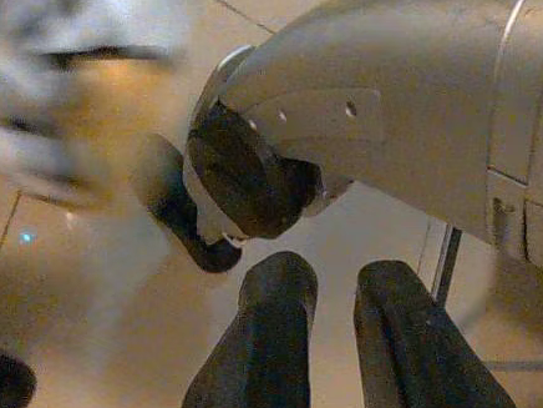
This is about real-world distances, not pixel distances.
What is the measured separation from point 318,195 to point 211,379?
0.213m

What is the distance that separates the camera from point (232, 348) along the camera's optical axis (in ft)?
0.233

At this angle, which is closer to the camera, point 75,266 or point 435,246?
point 75,266

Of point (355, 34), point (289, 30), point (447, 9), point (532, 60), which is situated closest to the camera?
point (532, 60)

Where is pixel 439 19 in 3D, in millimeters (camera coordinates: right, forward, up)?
(47, 143, 51)

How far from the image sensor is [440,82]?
14.1cm

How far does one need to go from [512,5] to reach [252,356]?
0.363 feet

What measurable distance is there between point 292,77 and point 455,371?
156 millimetres

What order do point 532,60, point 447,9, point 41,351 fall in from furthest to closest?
1. point 41,351
2. point 447,9
3. point 532,60

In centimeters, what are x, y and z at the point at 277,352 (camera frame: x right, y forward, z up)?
(0.1, 6.8, -2.0)

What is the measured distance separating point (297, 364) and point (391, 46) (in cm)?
11.7

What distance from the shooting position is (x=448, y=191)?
157 mm

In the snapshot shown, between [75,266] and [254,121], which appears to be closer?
[254,121]

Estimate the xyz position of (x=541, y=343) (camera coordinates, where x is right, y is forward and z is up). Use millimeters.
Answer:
(619, 1128, -321)

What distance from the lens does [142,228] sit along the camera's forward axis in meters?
0.624

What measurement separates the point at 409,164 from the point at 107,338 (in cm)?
52.3

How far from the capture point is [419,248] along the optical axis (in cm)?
83.5

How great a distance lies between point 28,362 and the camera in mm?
561

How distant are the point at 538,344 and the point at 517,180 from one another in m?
1.174

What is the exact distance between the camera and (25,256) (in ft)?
1.861

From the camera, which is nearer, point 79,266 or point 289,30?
point 289,30

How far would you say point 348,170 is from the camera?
0.201 metres

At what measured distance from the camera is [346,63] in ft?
0.566
